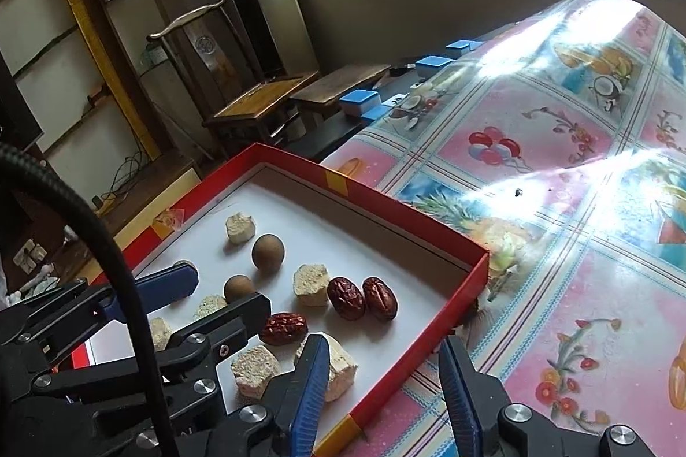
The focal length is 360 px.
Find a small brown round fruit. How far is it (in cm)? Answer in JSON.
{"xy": [267, 253], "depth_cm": 23.8}
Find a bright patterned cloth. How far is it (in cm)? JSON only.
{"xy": [659, 282], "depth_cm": 17.7}
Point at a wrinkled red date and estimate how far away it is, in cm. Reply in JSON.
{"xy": [284, 329], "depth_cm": 19.9}
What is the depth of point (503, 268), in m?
0.219
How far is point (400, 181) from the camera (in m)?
0.295
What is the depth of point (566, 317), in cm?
18.5
